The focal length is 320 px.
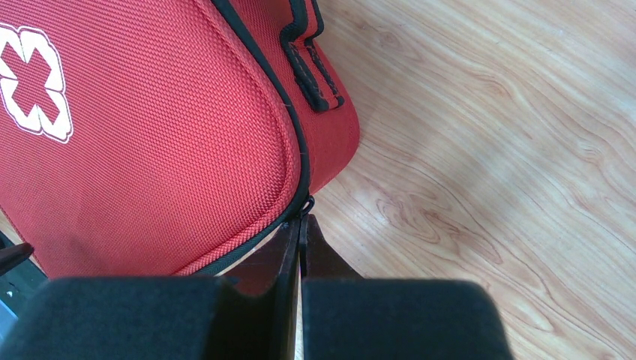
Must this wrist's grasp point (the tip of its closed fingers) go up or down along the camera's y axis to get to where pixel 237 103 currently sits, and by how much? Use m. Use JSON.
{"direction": "up", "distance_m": 0.047}

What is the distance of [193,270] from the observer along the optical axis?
0.150 meters

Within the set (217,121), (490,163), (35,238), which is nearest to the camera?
(217,121)

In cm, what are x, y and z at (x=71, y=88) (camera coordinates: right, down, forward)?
(-11.4, -4.2, 14.9)

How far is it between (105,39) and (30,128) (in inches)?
3.28

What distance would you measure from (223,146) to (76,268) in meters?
0.145

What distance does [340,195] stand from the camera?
221 mm

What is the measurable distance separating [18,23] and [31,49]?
0.040 feet

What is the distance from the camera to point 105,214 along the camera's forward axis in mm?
166

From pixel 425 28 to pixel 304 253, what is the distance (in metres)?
0.145

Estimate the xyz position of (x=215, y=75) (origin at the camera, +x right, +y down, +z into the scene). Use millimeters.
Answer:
(-36, -37, 117)

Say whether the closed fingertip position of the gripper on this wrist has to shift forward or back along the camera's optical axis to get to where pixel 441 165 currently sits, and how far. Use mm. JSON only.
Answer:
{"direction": "forward", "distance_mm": 43}

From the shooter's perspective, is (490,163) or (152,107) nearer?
(152,107)

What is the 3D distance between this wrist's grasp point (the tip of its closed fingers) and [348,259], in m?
0.098

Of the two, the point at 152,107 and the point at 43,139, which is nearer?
the point at 152,107

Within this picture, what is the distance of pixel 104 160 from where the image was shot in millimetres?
154

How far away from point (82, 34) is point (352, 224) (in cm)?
17.9

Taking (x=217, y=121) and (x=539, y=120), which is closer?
(x=217, y=121)

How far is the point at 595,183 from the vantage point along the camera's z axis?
0.544ft

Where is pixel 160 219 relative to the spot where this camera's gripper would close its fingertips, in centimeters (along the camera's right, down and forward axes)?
(-6.6, 0.0, 0.1)

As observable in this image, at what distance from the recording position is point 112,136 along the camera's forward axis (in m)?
0.147

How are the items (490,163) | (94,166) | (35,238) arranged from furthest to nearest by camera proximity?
1. (35,238)
2. (490,163)
3. (94,166)

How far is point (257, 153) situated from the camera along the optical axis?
120mm

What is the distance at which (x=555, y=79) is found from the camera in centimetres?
16.0

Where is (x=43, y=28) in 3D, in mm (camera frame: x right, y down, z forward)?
(-123, -68, 145)

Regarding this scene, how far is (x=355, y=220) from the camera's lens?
223 mm

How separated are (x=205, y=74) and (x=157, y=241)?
86 millimetres
